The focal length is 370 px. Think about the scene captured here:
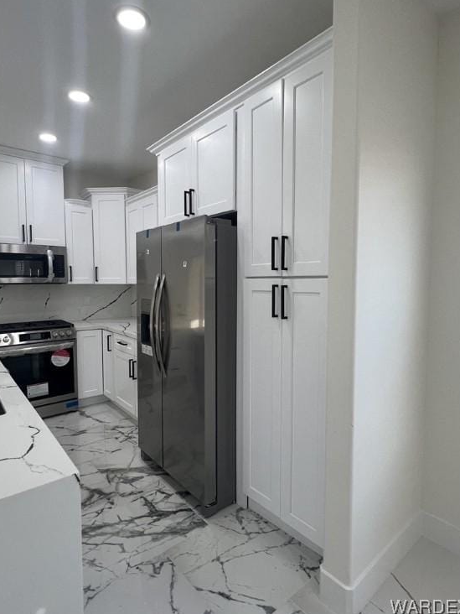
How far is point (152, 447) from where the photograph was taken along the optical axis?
2.57 meters

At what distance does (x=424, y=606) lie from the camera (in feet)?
5.01

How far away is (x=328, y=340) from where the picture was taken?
1464mm

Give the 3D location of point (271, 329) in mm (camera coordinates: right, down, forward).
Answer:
(211, 115, 1891)

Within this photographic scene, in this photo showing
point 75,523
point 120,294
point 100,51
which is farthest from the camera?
point 120,294

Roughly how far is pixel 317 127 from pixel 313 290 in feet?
2.36

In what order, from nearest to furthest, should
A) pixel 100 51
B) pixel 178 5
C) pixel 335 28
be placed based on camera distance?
pixel 335 28 < pixel 178 5 < pixel 100 51

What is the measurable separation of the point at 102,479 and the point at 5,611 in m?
1.83

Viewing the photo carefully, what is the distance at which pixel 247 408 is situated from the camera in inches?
81.5

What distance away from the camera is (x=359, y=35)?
128cm

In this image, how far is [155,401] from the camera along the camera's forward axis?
98.0 inches

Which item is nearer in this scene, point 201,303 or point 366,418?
point 366,418

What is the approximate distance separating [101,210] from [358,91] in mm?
3289

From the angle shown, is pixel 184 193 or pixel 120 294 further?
pixel 120 294

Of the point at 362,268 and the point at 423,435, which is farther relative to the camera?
the point at 423,435

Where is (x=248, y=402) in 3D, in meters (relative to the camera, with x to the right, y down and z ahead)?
(0.10, 0.53, 2.06)

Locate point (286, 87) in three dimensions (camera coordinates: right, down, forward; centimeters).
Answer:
(27, -104, 173)

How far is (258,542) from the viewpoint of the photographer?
1.89m

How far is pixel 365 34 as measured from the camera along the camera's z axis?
51.6 inches

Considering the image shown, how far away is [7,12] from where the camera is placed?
1.76m

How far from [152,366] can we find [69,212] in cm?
233

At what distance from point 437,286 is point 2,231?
3.65 metres

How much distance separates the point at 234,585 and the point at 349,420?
3.07 feet
